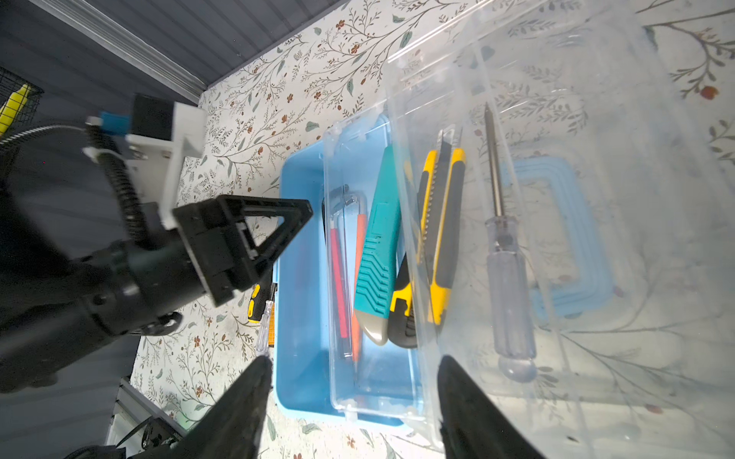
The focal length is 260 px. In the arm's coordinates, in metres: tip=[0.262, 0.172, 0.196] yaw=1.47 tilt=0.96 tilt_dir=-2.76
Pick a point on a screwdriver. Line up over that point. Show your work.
Screwdriver: at (514, 338)
Where the gripper would land: (430, 348)
Error right in the picture ~ 0.050 m
Error up in the picture ~ 0.008 m
Picture right, in the arm's axes = (cos(yaw), sin(yaw)) = (cos(1.47), sin(1.47)) = (0.101, 0.995)
Picture up, in the arm's axes = (-sin(yaw), cos(yaw)) = (-0.995, 0.101)
Move = error right * picture right + error up * picture up = 0.050 * (0.101, 0.995) + 0.008 * (-0.995, 0.101) = (-0.003, 0.051) m
Target = tip + move = (0.262, 0.172) + (-0.003, 0.051) = (0.259, 0.223) m
Length of the move = sqrt((-0.003)**2 + 0.051**2) = 0.051 m
Already lined up (within 0.02 m)? 0.051 >= 0.02, so no
